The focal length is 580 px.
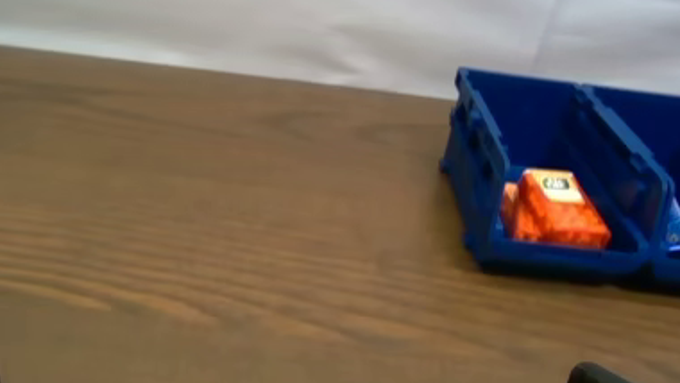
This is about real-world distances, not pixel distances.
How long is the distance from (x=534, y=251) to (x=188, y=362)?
0.216 meters

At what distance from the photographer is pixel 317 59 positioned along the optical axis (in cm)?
59.3

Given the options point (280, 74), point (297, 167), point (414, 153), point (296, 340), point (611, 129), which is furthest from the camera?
point (280, 74)

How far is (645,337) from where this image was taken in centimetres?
36.8

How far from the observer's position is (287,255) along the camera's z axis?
1.234ft

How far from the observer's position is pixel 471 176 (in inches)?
16.35

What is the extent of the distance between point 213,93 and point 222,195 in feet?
0.570

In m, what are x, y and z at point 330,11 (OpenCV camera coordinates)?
(-0.011, -0.175, 0.564)

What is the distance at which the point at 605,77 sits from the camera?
60.4 cm

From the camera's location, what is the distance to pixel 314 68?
1.968 ft

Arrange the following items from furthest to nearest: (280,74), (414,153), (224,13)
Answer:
(280,74) > (224,13) > (414,153)

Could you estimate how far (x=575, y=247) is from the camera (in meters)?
0.371

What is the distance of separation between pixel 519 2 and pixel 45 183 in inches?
17.53

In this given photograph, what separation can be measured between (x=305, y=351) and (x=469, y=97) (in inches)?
8.62

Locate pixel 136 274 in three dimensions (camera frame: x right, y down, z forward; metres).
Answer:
(-0.122, 0.050, 0.338)

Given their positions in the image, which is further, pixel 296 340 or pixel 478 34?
pixel 478 34

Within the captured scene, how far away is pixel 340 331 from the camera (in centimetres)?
32.8

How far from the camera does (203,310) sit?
1.063 feet

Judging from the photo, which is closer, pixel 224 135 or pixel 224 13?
pixel 224 135

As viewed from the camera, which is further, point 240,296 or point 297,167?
point 297,167

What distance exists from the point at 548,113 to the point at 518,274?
0.155m

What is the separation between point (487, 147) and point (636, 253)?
4.19 inches

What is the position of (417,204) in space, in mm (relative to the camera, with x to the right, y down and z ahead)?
(58, 10, 451)
